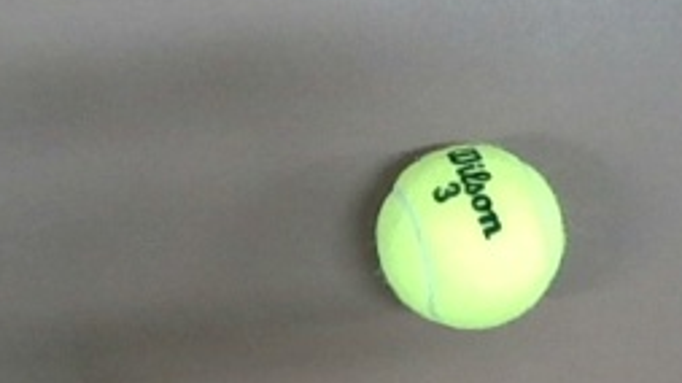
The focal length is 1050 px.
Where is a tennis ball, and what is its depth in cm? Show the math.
Location: (470, 225)
Endpoints: (429, 319), (511, 155)
Size in pixels = √((511 - 429)² + (319 - 155)²) = 183 px
True size ≈ 6.5 cm
Distance from the camera = focal length · true size / size in pixels = 1050 · 6.5 / 183 = 37.3 cm
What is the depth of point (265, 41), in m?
0.396
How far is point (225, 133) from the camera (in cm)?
40.5
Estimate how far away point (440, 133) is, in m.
0.408
